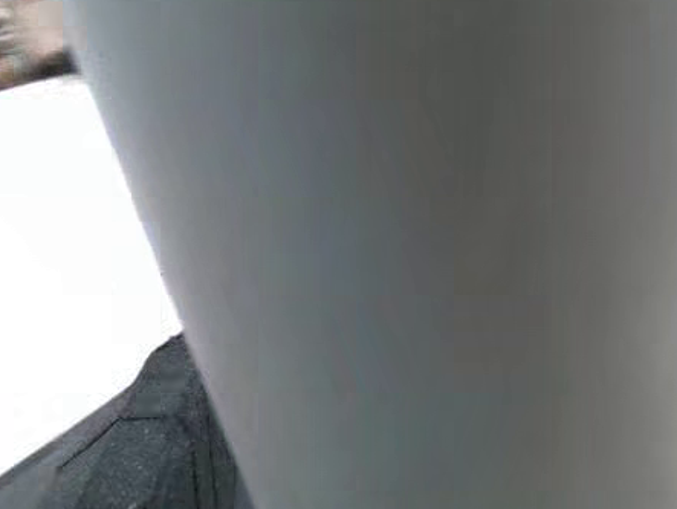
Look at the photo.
[INFO] the leg at (463, 208) z distance from camera (millimetres): 43
[INFO] point (164, 34) camera range (millimetres): 45
[INFO] depth reading for point (511, 202) (millimetres): 42
[INFO] more distant of point (164, 376) / point (379, 5): point (164, 376)
